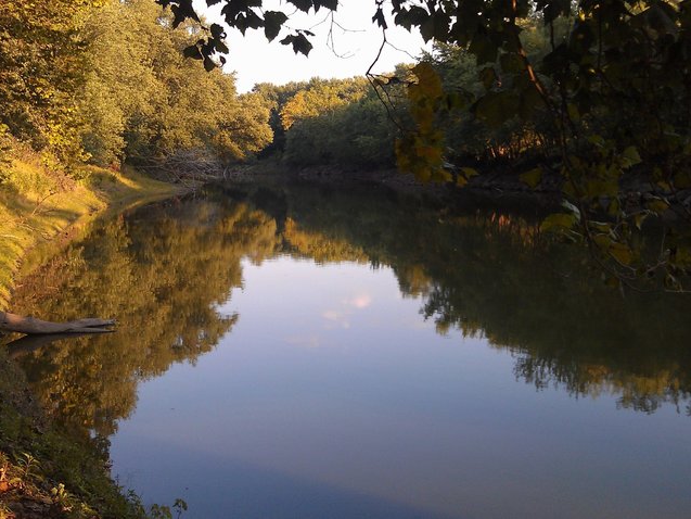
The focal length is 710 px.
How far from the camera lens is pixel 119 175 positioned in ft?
167

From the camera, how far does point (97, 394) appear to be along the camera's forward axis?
11.1m

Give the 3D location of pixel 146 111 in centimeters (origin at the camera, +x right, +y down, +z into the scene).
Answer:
(-1299, -969, 4636)

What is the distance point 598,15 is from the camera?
2628mm

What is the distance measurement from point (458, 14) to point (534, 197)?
163 ft

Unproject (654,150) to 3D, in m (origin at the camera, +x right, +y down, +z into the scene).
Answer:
(1.18, -0.41, 2.69)

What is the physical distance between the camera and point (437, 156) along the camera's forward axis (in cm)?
262

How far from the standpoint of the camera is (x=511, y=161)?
59323 mm

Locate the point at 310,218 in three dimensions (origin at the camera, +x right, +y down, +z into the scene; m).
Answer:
(-1.98, -2.32, 40.37)

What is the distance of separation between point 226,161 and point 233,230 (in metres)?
41.1

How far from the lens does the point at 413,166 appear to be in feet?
8.75

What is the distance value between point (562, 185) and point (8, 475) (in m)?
5.22

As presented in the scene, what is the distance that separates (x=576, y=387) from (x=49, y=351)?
9.18 meters

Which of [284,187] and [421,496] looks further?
[284,187]

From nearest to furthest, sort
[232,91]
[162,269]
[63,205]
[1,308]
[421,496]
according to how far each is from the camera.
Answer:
[421,496] < [1,308] < [162,269] < [63,205] < [232,91]

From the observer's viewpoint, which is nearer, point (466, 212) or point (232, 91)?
point (466, 212)

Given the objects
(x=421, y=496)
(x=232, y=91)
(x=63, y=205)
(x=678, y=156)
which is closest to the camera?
(x=678, y=156)

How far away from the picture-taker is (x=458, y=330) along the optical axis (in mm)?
15463

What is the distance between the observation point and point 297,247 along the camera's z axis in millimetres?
29639

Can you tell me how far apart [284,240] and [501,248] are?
10211 mm

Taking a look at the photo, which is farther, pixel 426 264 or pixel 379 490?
pixel 426 264

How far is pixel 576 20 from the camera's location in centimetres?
282

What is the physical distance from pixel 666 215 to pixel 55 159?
29985 millimetres
